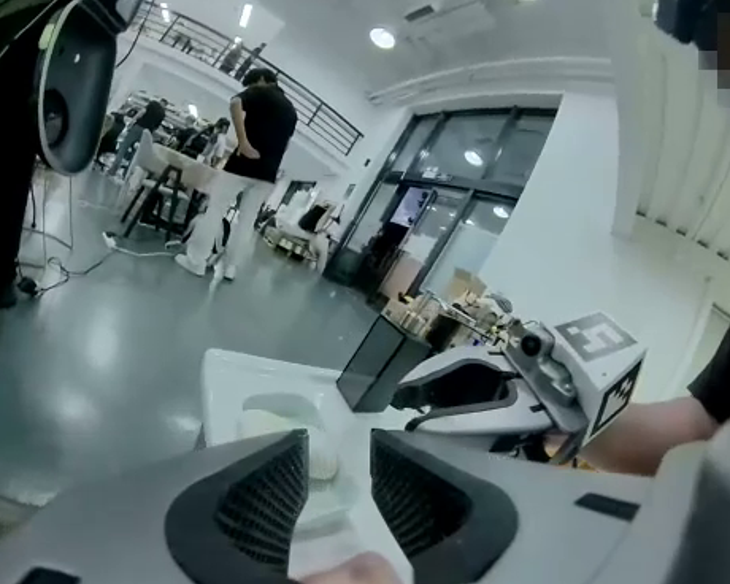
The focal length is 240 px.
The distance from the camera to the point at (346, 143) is 18.2 feet.
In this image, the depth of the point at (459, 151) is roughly 13.1 feet.
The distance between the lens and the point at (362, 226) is 14.8 feet.
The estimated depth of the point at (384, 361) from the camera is 1.0 feet.
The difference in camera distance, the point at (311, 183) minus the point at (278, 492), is 22.6 feet.
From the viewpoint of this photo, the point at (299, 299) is 8.0 feet away.
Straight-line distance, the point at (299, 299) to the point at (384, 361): 7.4 feet.
